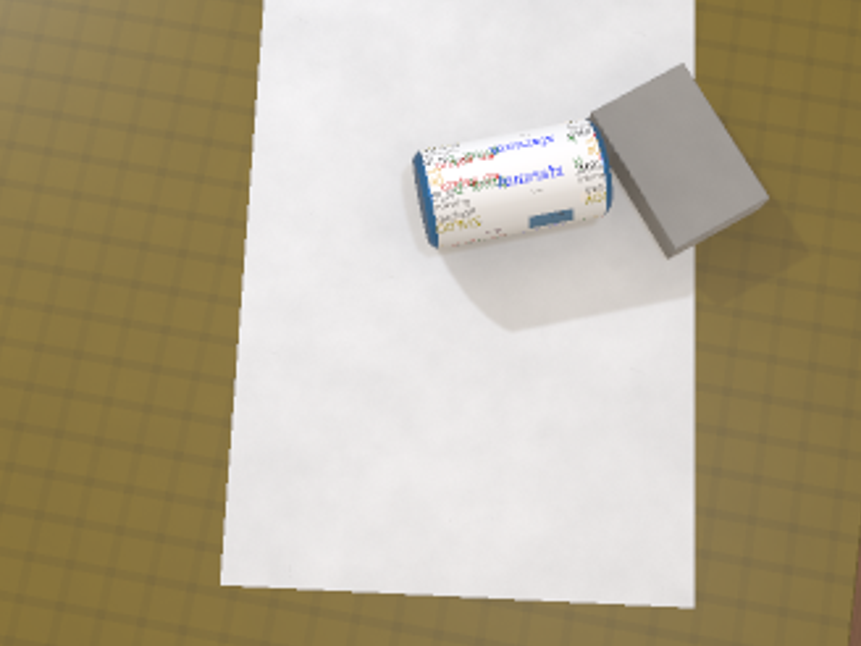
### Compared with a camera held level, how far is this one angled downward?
about 80°

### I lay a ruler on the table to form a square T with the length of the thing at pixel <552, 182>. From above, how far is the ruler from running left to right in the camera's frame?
about 74°

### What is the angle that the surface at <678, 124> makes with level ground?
about 0°

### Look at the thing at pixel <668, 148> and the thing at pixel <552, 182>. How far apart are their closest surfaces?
about 0.6 cm

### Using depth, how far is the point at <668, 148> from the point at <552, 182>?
about 9.4 cm

